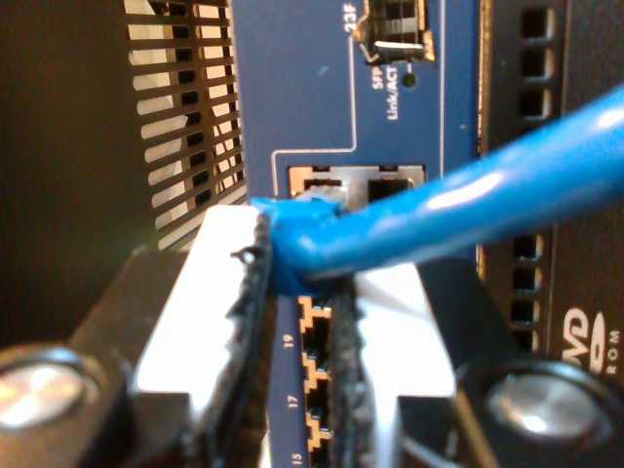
<question>Depth order question: does the spot at pixel <192, 103> come after the blue network switch at <342, 97> going away from the camera? Answer in JSON.</question>
<answer>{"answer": true}</answer>
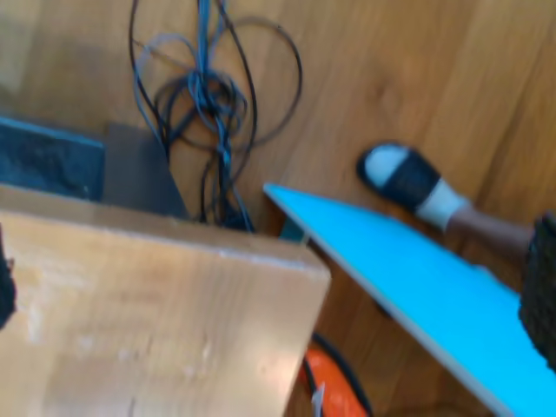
<question>Depth order question: does the spot at pixel <216, 263> come after the spot at pixel <71, 62> going away from the camera? Answer in JSON.</question>
<answer>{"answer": false}</answer>
